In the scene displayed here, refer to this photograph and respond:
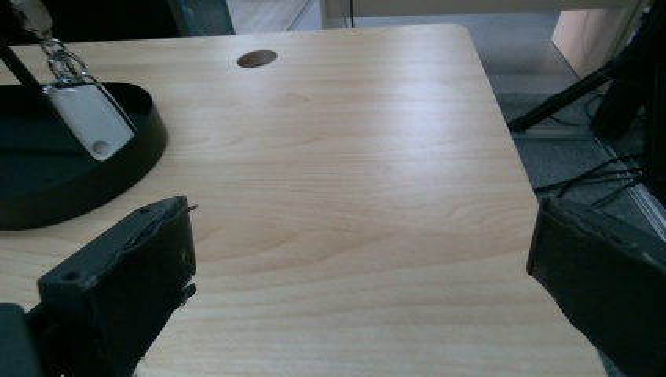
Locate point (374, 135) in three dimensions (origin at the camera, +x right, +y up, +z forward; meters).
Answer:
(0.034, 0.042, 0.274)

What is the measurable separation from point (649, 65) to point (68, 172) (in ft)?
4.680

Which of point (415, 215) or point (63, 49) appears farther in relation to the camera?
point (63, 49)

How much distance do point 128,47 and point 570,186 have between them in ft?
3.955

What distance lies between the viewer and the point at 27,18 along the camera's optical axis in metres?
0.220

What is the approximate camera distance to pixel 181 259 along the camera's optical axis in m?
0.082

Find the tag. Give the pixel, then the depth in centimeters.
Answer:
(88, 118), 25.7 centimeters

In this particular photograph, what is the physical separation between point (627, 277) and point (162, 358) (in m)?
0.181

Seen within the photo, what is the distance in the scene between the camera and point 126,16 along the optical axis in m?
1.231

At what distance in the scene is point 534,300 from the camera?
0.166 metres

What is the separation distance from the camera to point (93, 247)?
0.212ft

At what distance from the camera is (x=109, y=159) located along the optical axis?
234mm

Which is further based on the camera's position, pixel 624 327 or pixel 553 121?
pixel 553 121

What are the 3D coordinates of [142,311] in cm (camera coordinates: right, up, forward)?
(-3.8, -2.5, 6.8)

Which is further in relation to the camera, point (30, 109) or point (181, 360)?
point (30, 109)

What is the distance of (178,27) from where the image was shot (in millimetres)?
1421

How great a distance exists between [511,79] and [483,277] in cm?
167.7

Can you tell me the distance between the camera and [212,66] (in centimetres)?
40.1
